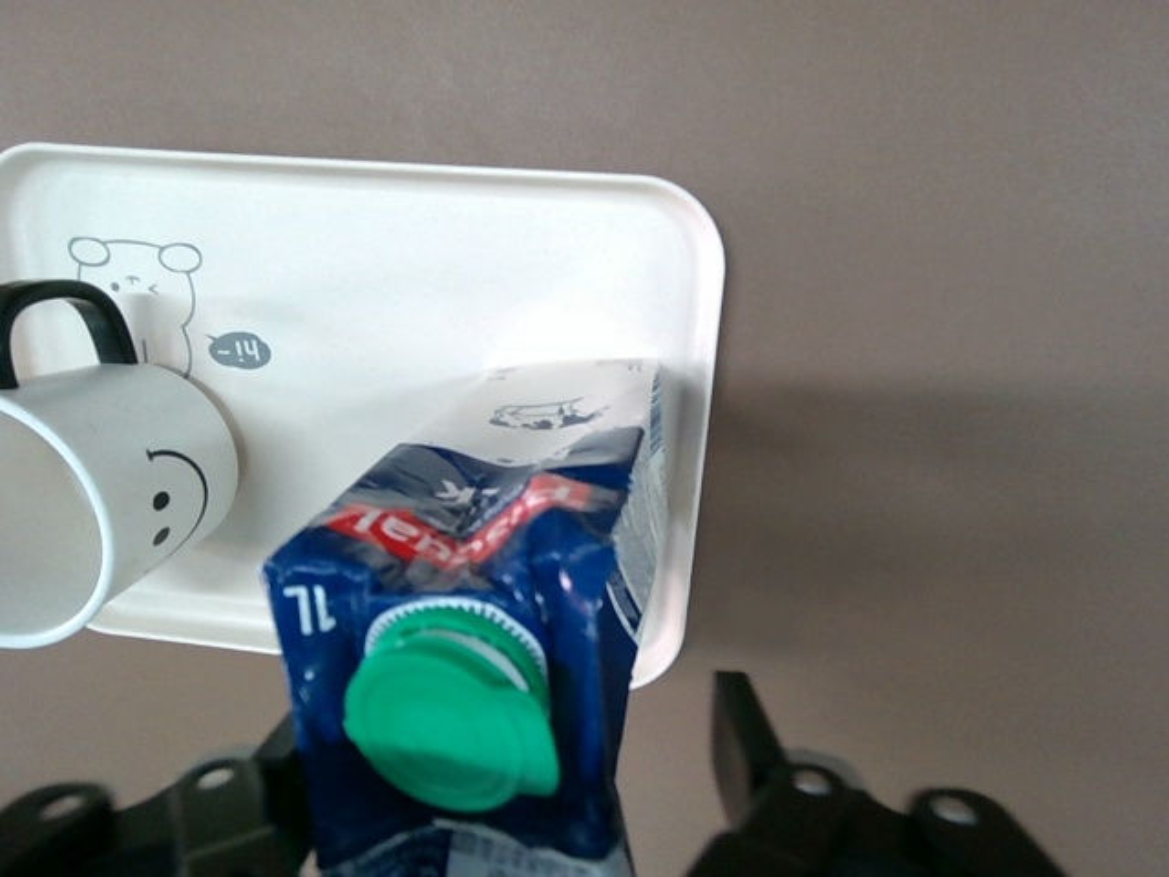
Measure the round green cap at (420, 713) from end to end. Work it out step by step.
True span: about 3.2 cm
Opposite edges: (344, 724), (546, 696)
Apparent span = sqrt((546 - 344)^2 + (724 - 696)^2) = 204 px
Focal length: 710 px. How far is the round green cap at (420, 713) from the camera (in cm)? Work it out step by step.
Distance from the camera = focal length * true span / apparent span = 710 * 3.2 / 204 = 11.1 cm
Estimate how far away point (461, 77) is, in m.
0.268
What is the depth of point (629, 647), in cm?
12.6
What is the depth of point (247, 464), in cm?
31.7
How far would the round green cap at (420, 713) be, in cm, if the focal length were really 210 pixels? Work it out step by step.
Distance from the camera = focal length * true span / apparent span = 210 * 3.2 / 204 = 3.3 cm
